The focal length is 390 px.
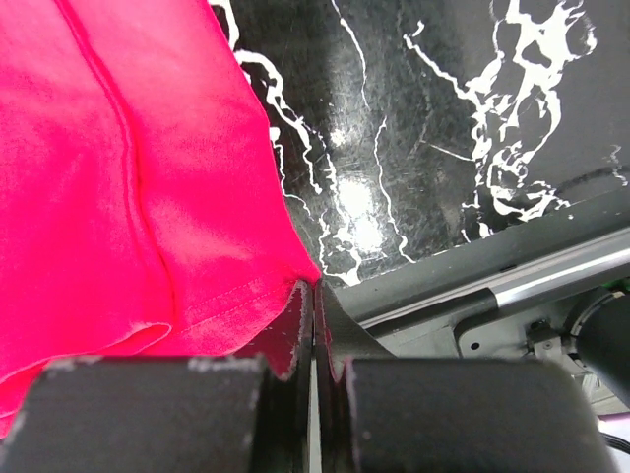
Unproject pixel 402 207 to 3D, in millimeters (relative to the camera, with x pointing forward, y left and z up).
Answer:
(221, -48, 19)

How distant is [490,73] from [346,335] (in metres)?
0.169

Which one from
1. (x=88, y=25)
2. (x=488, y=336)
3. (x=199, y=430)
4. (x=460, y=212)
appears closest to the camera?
(x=199, y=430)

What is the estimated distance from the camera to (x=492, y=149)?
210mm

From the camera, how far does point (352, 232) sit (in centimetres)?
22.5

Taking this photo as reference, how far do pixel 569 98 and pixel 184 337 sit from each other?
0.230m

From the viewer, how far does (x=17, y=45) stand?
16.7 cm

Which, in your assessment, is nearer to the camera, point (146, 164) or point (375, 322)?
point (146, 164)

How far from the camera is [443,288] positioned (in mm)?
263

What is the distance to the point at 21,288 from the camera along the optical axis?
181 mm

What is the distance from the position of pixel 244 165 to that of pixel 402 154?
84mm

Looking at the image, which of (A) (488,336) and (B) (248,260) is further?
(A) (488,336)

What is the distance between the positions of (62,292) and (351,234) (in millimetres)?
152

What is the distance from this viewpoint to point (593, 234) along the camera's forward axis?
0.831 ft

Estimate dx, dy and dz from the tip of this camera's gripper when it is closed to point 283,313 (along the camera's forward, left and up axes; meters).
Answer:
(-0.040, 0.008, -0.001)

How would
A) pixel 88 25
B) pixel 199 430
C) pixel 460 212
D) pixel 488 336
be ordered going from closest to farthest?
pixel 199 430 < pixel 88 25 < pixel 460 212 < pixel 488 336

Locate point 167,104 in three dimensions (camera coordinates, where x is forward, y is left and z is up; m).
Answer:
(0.180, 0.071, 0.064)

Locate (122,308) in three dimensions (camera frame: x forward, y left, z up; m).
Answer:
(0.183, 0.094, -0.033)

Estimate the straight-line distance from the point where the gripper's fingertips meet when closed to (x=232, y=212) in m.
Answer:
0.062

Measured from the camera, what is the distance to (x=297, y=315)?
0.106m

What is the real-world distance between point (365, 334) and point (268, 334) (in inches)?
0.93

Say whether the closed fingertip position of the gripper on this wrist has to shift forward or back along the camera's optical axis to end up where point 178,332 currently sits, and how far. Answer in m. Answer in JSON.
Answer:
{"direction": "forward", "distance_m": 0.033}

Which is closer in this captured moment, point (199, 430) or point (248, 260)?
point (199, 430)

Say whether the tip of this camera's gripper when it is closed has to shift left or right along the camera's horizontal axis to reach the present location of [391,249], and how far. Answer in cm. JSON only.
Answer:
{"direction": "right", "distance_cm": 4.5}

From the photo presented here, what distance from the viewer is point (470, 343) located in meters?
0.250

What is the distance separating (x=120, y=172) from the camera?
0.600ft

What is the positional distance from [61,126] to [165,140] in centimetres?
4.8
